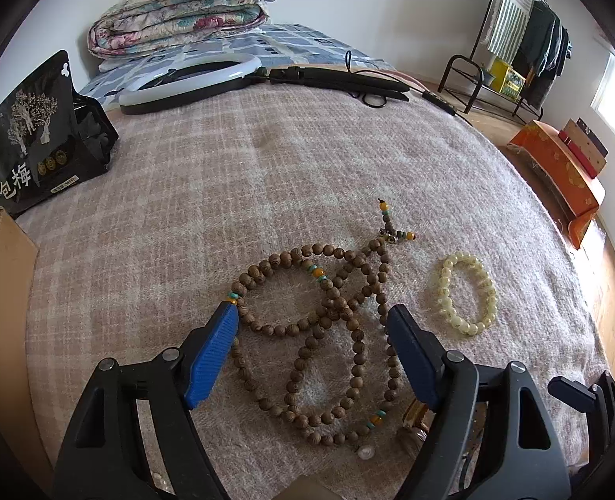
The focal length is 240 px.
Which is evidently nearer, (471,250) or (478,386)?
(478,386)

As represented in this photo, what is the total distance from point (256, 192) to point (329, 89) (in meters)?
0.238

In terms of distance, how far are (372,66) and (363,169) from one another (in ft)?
1.561

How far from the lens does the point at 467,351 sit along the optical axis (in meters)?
0.123

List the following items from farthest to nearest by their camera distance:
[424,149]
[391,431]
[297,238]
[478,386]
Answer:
1. [424,149]
2. [297,238]
3. [391,431]
4. [478,386]

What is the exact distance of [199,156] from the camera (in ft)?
0.623

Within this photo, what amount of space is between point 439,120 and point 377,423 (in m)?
0.376

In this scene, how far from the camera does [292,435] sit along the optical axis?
0.095 meters

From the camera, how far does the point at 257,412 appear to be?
10.0cm

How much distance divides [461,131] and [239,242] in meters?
0.354

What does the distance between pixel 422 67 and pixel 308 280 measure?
2122 millimetres

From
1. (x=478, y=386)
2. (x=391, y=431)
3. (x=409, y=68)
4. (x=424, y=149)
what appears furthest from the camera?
(x=409, y=68)

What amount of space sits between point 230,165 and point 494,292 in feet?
0.765

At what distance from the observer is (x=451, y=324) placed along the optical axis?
0.433 feet

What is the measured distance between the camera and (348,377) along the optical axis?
11.3 centimetres

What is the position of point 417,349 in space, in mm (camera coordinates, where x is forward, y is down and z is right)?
(76, 36, 40)

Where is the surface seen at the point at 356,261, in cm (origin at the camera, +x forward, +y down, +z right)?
(14.1, 0.7, 2.9)

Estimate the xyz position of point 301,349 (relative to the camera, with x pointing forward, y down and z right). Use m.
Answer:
(0.114, 0.050, -0.003)

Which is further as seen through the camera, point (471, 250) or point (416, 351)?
point (471, 250)

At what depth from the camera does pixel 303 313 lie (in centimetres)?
13.0

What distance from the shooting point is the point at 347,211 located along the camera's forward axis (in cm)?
17.0

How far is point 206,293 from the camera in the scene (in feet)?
0.426

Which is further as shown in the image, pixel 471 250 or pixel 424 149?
pixel 424 149
